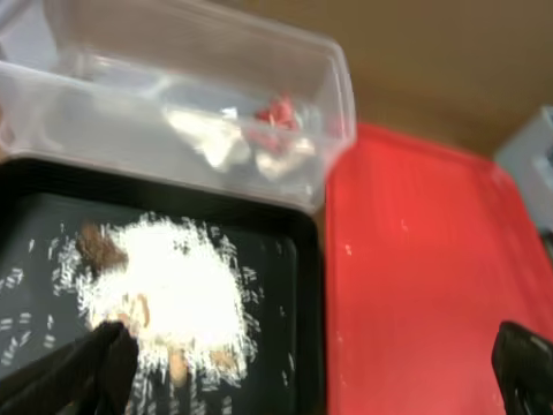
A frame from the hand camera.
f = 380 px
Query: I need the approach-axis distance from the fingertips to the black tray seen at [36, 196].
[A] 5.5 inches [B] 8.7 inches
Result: B
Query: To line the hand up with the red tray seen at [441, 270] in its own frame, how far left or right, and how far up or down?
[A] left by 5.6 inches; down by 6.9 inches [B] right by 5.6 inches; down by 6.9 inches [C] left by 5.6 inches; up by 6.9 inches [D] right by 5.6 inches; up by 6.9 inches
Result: B
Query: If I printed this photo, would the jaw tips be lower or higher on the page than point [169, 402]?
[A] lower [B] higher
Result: B
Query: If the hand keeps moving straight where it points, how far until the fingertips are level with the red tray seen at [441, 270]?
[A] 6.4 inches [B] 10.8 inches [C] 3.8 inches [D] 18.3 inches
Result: B
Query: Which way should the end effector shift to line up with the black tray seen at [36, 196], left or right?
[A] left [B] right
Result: A
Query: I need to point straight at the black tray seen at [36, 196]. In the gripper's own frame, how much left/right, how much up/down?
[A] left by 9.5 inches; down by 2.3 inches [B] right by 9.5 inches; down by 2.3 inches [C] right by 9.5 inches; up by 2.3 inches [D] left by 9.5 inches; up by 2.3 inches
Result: A
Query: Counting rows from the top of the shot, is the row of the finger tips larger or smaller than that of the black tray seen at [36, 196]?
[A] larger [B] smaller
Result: A
